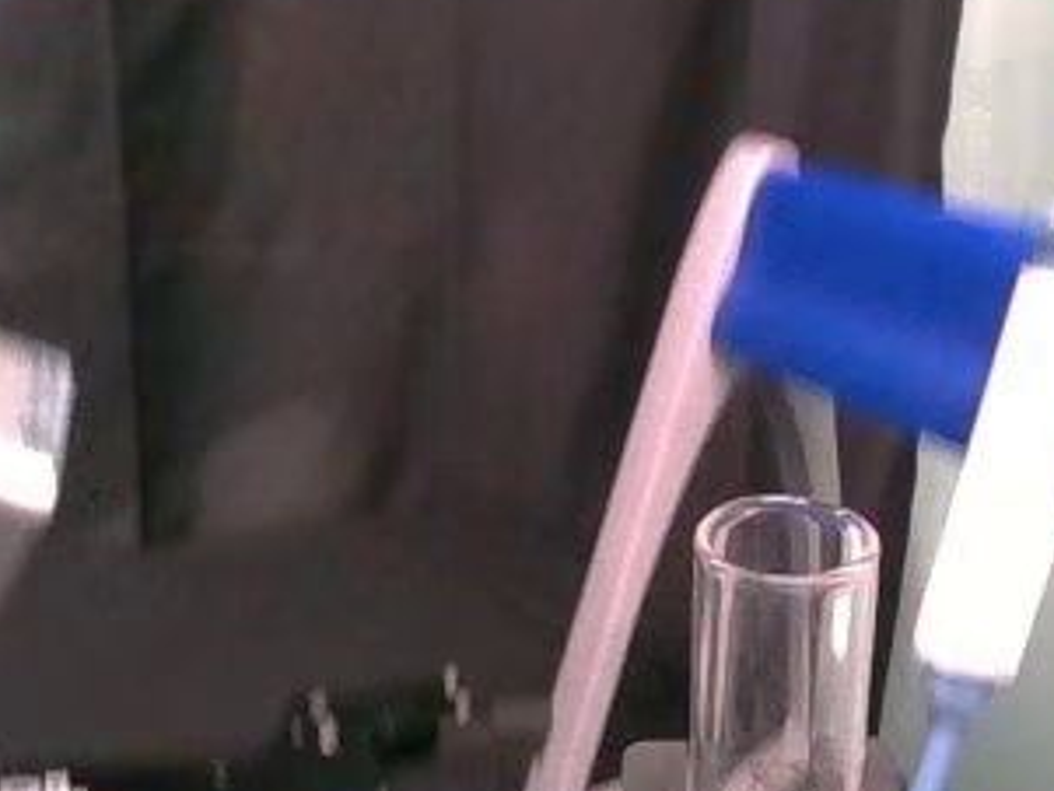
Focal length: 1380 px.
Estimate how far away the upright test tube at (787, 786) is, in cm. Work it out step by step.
Real size ≈ 1.7 cm
Edge pixels: (686, 783), (857, 789)
Size in pixels = √((857 − 686)² + (789 − 783)²) = 171 px
Depth = focal length × real size / size in pixels = 1380 × 1.7 / 171 = 13.7 cm
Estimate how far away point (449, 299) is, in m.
0.82
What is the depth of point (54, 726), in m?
0.59
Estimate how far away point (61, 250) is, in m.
0.68
